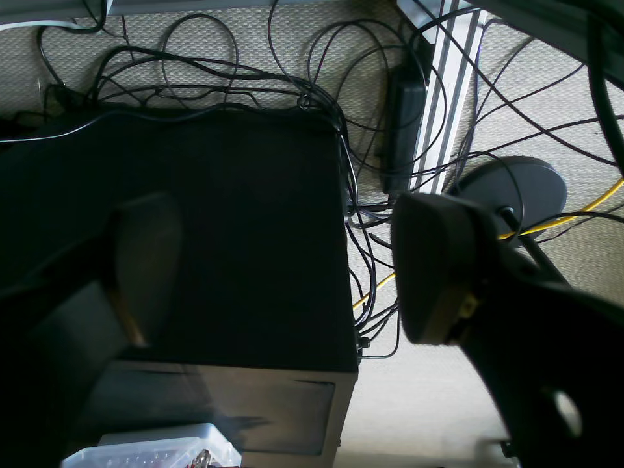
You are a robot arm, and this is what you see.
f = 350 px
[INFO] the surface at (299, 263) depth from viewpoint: 33.0 centimeters
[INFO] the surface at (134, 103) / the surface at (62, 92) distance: 12.7 centimeters
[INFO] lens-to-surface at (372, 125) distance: 62.2 centimeters
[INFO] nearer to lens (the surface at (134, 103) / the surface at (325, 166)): The surface at (325, 166)
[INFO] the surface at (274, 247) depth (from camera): 34.5 centimeters
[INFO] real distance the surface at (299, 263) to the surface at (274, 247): 3.2 centimeters
